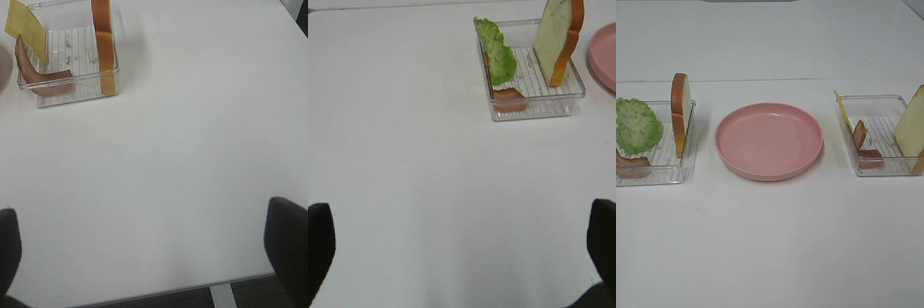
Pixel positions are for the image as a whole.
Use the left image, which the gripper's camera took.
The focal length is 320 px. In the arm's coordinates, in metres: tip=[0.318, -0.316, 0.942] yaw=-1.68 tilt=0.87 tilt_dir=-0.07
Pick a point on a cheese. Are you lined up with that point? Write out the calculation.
Cheese: pixel (25, 28)
Spot straight below the gripper: (141, 283)
Offset right in the picture ≈ -0.163 m
Offset up in the picture ≈ 0.341 m
Picture right, in the arm's axes = (cos(yaw), sin(yaw)) = (cos(-1.68), sin(-1.68)) = (-0.109, -0.994)
Picture up, in the arm's axes = (-sin(yaw), cos(yaw)) = (0.994, -0.109)
Move = offset right × picture right + offset up × picture up = -0.163 × (-0.109, -0.994) + 0.341 × (0.994, -0.109) = (0.357, 0.125) m
Target = tip + move = (0.318, -0.316) + (0.357, 0.125) = (0.675, -0.191) m
Length of the move = √(0.357² + 0.125²) = 0.378 m
Lined up (within 0.02 m)? 0.378 ≥ 0.02, so no
